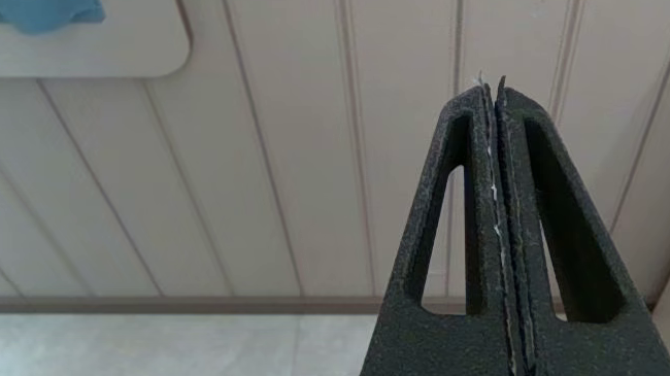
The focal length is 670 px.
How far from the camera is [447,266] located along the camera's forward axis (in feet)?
3.449

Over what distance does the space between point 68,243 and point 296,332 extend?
372 millimetres

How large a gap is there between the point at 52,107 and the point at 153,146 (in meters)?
0.120

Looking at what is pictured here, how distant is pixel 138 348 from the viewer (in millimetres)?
1172

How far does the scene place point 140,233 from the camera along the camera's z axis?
1.037 meters

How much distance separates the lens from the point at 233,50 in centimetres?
74.5

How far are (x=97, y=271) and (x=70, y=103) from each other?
0.380 metres

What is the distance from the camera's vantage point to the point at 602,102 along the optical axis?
74.7 cm

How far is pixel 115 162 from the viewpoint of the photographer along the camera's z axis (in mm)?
910

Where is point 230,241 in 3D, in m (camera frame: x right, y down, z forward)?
(-0.149, 0.077, 1.037)

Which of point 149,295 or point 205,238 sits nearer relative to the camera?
point 205,238

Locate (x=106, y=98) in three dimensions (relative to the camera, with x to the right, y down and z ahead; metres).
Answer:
(-0.260, -0.106, 0.821)

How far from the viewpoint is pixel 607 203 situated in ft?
2.927

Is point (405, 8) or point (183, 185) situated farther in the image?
point (183, 185)

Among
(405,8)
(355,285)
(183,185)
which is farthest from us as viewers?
(355,285)

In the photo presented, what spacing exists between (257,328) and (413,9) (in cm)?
67.0

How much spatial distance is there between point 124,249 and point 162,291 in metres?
0.123

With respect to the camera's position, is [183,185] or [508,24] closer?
[508,24]

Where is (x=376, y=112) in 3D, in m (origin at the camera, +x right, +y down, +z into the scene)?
(0.051, -0.090, 0.801)

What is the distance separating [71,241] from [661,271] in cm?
89.6

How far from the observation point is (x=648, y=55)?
0.688m

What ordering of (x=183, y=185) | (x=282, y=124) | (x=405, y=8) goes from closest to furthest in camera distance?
(x=405, y=8)
(x=282, y=124)
(x=183, y=185)

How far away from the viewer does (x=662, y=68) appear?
69.8cm
